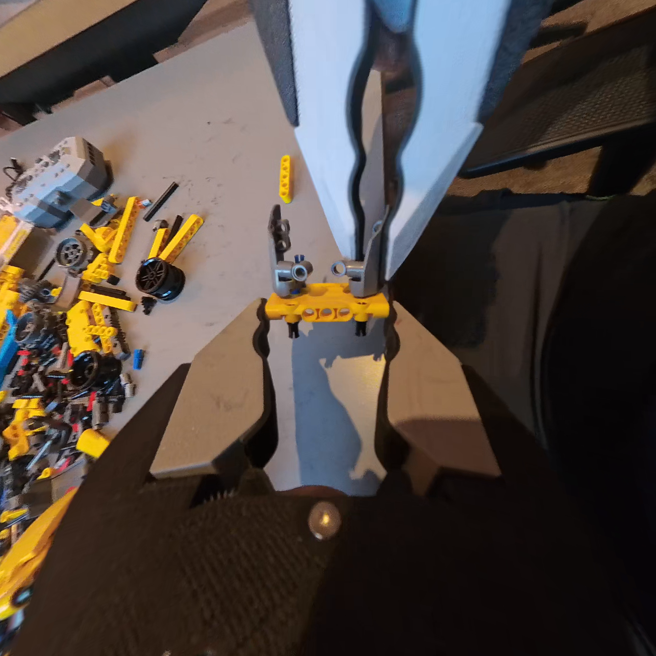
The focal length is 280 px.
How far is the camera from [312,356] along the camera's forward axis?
0.585 ft

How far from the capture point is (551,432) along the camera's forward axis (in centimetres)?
18.4

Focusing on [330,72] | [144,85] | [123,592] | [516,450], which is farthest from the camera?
[144,85]

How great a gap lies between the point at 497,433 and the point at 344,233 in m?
0.091

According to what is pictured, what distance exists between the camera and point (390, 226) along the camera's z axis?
111 millimetres

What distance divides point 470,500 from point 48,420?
0.990 ft

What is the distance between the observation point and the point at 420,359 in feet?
0.303

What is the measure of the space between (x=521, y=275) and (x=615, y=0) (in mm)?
1411

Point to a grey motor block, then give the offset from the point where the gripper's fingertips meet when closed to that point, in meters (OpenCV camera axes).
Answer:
(56,184), offset (-0.275, -0.131, 0.128)

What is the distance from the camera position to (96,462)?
0.062 meters

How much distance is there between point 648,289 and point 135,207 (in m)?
0.394

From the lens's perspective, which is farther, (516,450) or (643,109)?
(643,109)

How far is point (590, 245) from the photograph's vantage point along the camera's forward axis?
215 mm

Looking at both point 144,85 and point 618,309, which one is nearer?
point 618,309

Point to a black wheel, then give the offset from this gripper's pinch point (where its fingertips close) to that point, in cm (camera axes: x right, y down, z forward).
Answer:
(160, 278), offset (-13.3, -2.4, 6.7)

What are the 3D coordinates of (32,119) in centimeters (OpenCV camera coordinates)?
(-54.5, -38.4, 50.7)

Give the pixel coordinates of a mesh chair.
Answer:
(585, 106)

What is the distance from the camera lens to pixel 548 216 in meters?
0.238

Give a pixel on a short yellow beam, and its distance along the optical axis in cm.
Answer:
(285, 174), 21.6 cm

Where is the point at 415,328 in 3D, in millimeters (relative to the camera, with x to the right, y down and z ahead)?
(34, 0, 108)

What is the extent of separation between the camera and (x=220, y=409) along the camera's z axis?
7.5 cm
